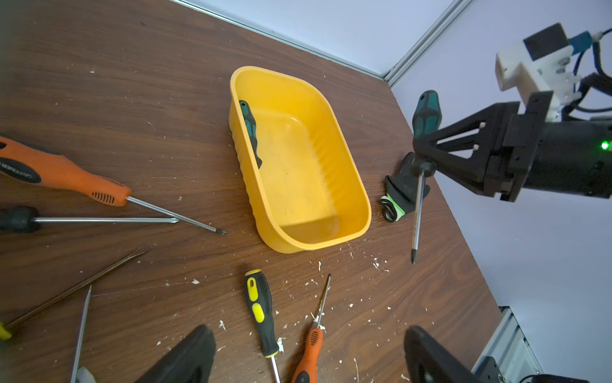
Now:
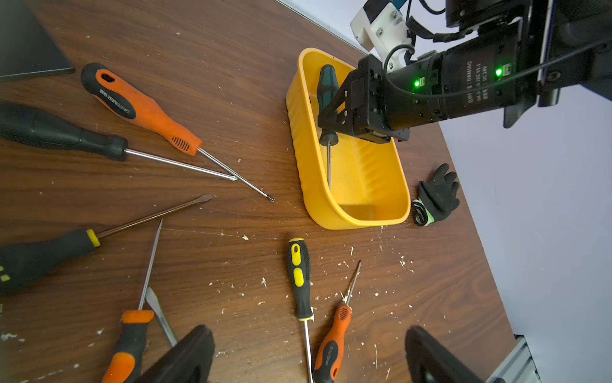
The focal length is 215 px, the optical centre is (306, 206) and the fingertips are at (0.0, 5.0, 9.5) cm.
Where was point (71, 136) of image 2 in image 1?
out of view
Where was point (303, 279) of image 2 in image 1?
[263, 314]
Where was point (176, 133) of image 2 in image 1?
[96, 187]
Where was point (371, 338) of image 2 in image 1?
[350, 353]
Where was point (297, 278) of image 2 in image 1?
[257, 314]
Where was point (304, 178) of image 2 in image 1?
[253, 205]
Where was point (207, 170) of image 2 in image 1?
[141, 218]
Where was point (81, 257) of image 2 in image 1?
out of view
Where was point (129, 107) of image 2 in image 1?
[30, 171]
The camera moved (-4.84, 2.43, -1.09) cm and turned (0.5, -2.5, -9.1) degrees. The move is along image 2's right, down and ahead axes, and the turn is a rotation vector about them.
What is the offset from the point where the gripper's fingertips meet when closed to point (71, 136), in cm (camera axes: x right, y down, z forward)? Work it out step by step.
Same point in image 1: out of view, so can't triangulate
Depth ≈ 16.9 cm
Right of the camera ≈ -18.5 cm
Down from the camera ≈ -5.3 cm
Offset = (right, down, depth) − fingertips = (-18.5, -5.3, 16.9) − (0.0, 5.0, 9.5) = (-18.5, -10.3, 7.4) cm
Between the fingers? no
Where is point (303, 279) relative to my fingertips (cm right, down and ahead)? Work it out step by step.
Same point in image 1: (263, 314)
Lens distortion: small
Corrected for the turn = (263, 314) rotated by (-0.5, 2.5, 9.1) degrees = (256, 308)
Shift in x = 256 − 303 = -47 px
Pixels from centre = 256 − 306 = -50 px
Depth = (focal length × move right − pixels from centre × move ahead) ÷ shift = (215 × (-4.84) − (-50) × (-1.09)) ÷ (-47) = (-1040.6 − 54.5) ÷ (-47) = -1095.1 ÷ (-47) = 23.3 cm
Right of the camera ≈ -0.3 cm
Down from the camera ≈ 7.3 cm
Offset = (right, down, depth) − fingertips = (-0.3, 7.3, 23.3) − (0.0, 5.0, 9.5) = (-0.3, 2.3, 13.8) cm
Between the fingers? no
